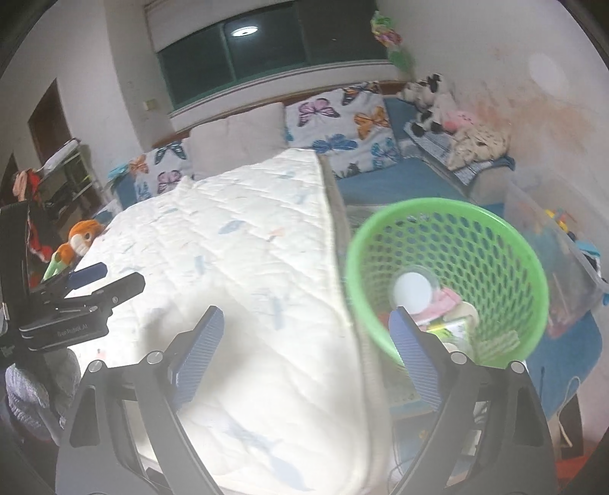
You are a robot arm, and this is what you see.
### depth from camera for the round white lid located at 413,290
Approximately 37.3 centimetres

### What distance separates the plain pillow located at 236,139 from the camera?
Approximately 113.0 centimetres

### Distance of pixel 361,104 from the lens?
Approximately 103.5 centimetres

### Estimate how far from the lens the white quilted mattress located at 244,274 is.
Approximately 29.5 centimetres

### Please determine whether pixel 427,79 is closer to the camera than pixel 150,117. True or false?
True

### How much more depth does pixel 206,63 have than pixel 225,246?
Approximately 116.7 centimetres

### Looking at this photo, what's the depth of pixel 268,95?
Approximately 166.7 centimetres

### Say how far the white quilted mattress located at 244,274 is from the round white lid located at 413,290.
Approximately 28.0 centimetres

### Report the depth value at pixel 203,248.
Approximately 36.6 centimetres

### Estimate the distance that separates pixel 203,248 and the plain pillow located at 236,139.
Approximately 97.6 centimetres

